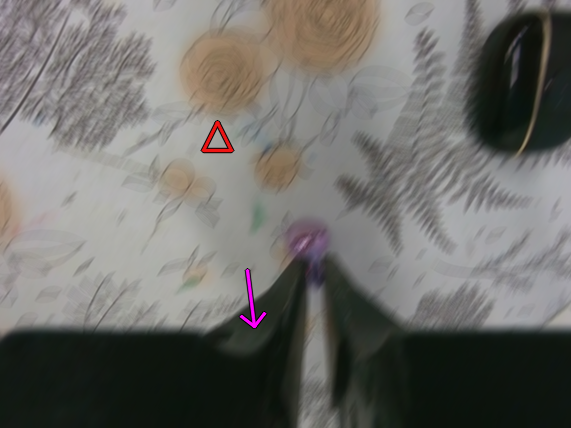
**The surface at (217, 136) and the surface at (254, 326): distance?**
8.6 centimetres

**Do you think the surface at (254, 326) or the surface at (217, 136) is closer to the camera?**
the surface at (254, 326)

